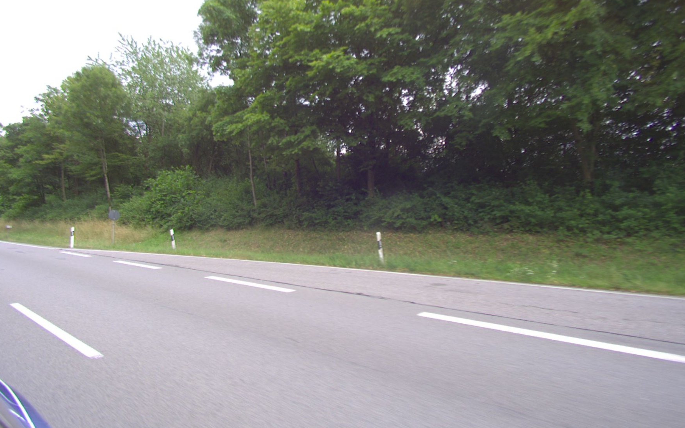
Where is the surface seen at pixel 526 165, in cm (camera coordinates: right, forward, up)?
(714, 1536, 185)

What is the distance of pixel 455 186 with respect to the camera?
1625cm

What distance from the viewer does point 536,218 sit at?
13.6 m

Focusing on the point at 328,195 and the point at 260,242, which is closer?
the point at 260,242

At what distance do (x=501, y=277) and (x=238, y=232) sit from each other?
15361mm

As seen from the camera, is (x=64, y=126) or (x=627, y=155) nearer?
(x=627, y=155)

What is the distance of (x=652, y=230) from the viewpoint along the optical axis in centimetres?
1188

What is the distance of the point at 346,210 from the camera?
18.2 m

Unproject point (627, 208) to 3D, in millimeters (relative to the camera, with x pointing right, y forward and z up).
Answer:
(8990, 12624, 176)

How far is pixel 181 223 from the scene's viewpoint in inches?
939

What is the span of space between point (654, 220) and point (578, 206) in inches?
87.8

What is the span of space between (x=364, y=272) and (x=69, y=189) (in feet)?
168

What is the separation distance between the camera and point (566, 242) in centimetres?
1274

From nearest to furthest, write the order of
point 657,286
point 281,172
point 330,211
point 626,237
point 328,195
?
point 657,286 < point 626,237 < point 330,211 < point 328,195 < point 281,172

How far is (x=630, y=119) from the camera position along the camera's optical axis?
19350mm

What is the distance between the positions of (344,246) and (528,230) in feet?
23.1

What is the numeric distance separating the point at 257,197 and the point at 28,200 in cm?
4562

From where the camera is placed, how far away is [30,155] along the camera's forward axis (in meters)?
40.8

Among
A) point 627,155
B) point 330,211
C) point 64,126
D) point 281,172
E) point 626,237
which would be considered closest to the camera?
point 626,237

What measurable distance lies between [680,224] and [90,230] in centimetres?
3263

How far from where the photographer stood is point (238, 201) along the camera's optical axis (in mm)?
21303

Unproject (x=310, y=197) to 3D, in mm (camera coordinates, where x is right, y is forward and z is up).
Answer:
(-1810, 21814, 923)
